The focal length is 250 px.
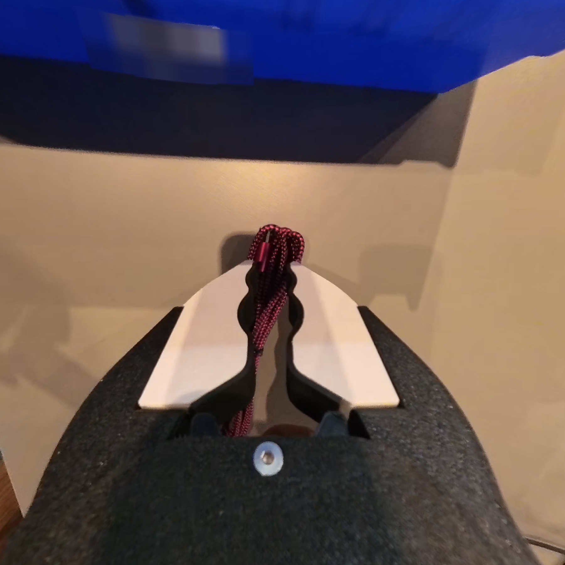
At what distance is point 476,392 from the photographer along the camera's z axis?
0.668 ft

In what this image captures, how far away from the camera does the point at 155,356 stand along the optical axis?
75 mm

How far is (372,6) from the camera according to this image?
0.068m

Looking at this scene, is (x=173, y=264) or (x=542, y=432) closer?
(x=173, y=264)

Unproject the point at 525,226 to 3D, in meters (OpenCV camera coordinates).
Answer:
(0.154, -0.036, 0.165)

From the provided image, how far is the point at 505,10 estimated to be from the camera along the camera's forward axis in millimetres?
68

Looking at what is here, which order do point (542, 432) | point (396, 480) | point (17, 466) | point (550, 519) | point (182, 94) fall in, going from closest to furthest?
point (396, 480) → point (182, 94) → point (17, 466) → point (542, 432) → point (550, 519)

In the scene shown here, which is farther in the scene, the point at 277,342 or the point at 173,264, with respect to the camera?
the point at 277,342

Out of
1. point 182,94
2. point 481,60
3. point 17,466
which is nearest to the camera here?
point 481,60

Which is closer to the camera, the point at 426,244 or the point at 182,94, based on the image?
the point at 182,94

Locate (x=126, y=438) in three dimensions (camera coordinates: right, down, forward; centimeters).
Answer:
(-3.5, 3.5, 5.6)

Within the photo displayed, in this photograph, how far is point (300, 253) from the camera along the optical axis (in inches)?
5.75

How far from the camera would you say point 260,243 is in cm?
14.2

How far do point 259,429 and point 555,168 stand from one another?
26.2 cm

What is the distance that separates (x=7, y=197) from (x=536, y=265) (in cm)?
32.6

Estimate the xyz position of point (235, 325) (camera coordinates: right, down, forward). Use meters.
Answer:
(-0.016, 0.015, 0.086)

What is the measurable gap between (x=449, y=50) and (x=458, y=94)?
64 mm

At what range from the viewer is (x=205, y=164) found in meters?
0.139

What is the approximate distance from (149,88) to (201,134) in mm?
32

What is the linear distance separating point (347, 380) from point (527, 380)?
0.225m

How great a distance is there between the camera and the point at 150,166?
0.137m

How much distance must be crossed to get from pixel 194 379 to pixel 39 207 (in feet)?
0.488

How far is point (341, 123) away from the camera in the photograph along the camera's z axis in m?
0.139
